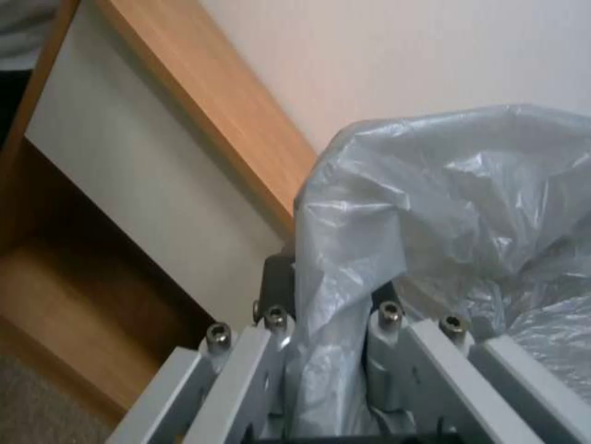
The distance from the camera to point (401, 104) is sixty-three centimetres.
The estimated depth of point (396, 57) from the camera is sixty centimetres.
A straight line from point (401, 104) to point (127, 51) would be fifty-two centimetres long.
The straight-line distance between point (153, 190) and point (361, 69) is forty-five centimetres.
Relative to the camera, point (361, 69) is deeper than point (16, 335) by eighteen centimetres.
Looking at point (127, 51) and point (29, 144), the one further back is point (29, 144).
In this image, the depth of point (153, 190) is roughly thirty-five centimetres.
